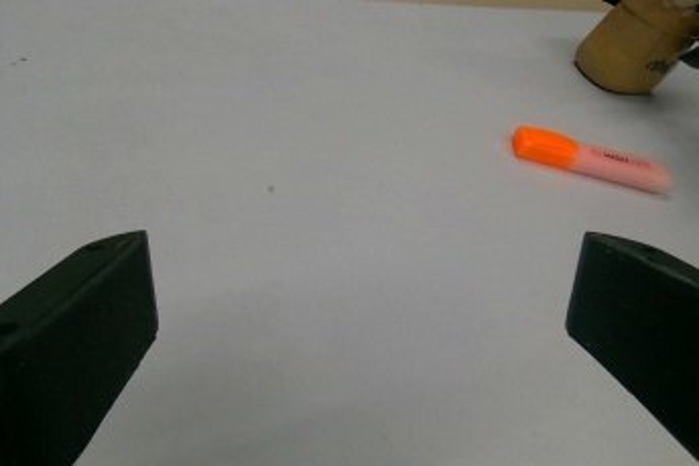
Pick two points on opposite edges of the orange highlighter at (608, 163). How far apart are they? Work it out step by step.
Actual size: about 12.1 cm
Opposite edges: (511, 138), (672, 180)
Size in the image = sqrt((672 - 511)^2 + (180 - 138)^2) = 166 px
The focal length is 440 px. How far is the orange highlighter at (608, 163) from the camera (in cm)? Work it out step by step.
Distance = focal length * actual size / size in the image = 440 * 12.1 / 166 = 32.1 cm
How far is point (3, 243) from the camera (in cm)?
18.5
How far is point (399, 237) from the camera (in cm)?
23.9
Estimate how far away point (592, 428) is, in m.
0.195
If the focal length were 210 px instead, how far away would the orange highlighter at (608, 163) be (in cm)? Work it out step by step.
Distance = focal length * actual size / size in the image = 210 * 12.1 / 166 = 15.3 cm
